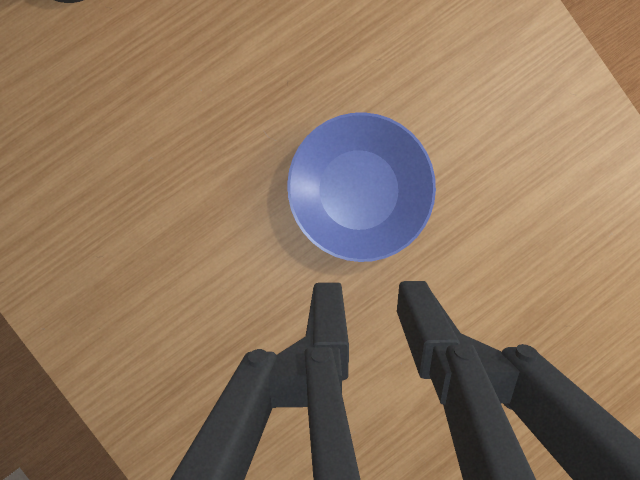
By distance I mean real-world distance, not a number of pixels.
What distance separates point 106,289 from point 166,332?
7.9cm

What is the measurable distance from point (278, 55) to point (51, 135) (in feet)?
0.856

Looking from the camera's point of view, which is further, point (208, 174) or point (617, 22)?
point (617, 22)

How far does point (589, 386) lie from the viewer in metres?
0.396

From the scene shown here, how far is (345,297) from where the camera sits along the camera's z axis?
381 millimetres

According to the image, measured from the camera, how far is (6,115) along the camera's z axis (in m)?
0.363

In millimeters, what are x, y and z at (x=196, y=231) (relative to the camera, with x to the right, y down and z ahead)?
(-136, -9, 373)

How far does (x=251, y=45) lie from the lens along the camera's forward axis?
37.7 cm

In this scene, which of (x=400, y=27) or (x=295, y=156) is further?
(x=400, y=27)

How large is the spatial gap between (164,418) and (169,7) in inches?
17.74

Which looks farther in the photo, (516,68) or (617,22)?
(617,22)

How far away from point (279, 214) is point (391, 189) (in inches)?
5.07

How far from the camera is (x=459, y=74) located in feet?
1.280

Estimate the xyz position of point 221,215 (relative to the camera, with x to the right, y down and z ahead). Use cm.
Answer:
(-10.9, -2.7, 37.4)

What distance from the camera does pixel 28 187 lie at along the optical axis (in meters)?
0.363

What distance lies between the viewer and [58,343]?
364 millimetres

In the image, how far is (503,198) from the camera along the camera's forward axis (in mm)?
392
